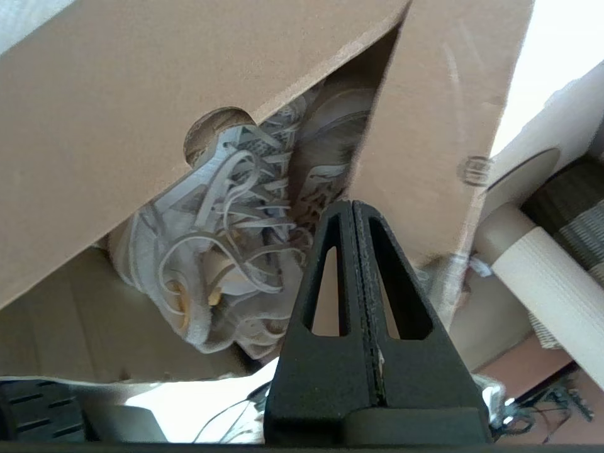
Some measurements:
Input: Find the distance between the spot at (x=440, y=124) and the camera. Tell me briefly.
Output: The spot at (x=440, y=124) has a depth from the camera of 13.6 cm.
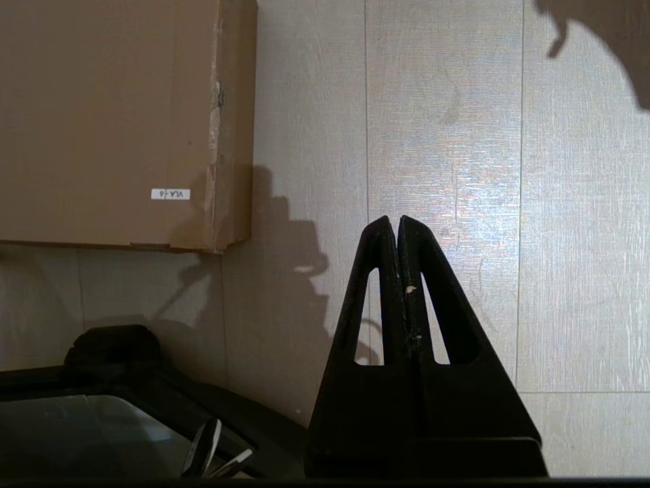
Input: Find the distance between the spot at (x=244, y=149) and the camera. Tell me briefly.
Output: The spot at (x=244, y=149) has a depth from the camera of 52.1 cm.
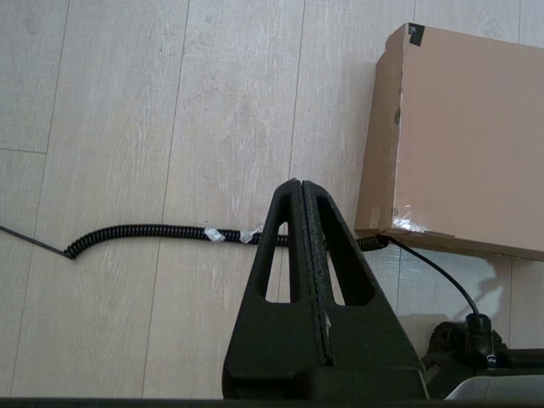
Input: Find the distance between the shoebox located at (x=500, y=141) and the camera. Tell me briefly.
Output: The shoebox located at (x=500, y=141) has a depth from the camera of 51.7 cm.
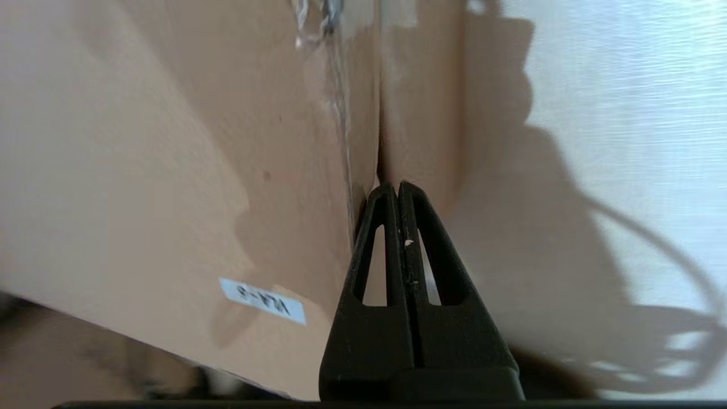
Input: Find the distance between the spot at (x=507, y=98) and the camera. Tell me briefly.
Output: The spot at (x=507, y=98) has a depth from the camera of 22.3 cm.
